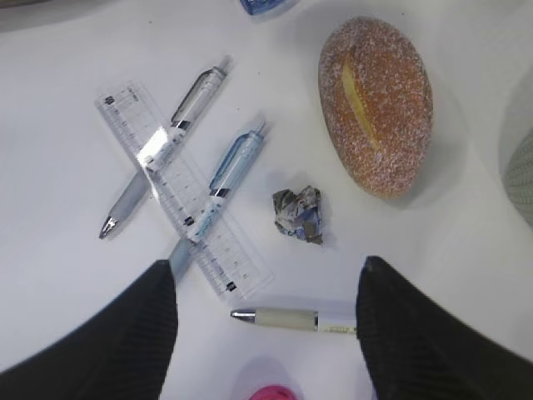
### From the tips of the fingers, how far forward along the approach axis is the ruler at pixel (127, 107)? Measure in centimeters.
Roughly 18.5 cm.

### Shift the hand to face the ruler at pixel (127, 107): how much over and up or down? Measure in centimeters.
9.2 cm to the left, 0.3 cm up.

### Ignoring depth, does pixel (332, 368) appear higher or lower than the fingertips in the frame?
Lower.

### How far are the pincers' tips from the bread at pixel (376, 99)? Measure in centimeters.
Roughly 14.4 cm.

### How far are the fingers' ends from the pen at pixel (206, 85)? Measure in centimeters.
Roughly 19.4 cm.

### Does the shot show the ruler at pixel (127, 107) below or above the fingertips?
Above.

